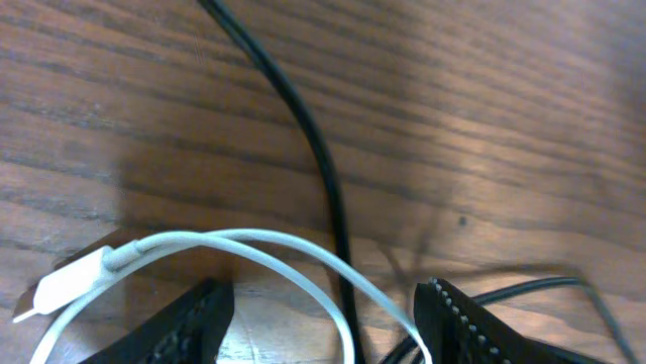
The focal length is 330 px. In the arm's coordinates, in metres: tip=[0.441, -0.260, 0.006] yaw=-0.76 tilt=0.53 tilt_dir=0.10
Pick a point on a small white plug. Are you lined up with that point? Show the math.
Small white plug: at (84, 274)
Spot straight below the gripper: (308, 283)
Error right in the picture ≈ -0.061 m
Error up in the picture ≈ 0.011 m
Picture right, in the arm's axes = (cos(yaw), sin(yaw)) = (cos(-0.76), sin(-0.76)) = (0.725, -0.689)
Picture up, in the arm's axes = (-sin(yaw), cos(yaw)) = (0.689, 0.725)
Move = error right · picture right + error up · picture up = -0.061 · (0.725, -0.689) + 0.011 · (0.689, 0.725) = (-0.037, 0.050) m
Target = tip + move = (0.441, -0.260) + (-0.037, 0.050) = (0.404, -0.210) m
Length of the move = √((-0.037)² + 0.050²) = 0.062 m
Lined up (within 0.02 m)? 0.062 ≥ 0.02, so no
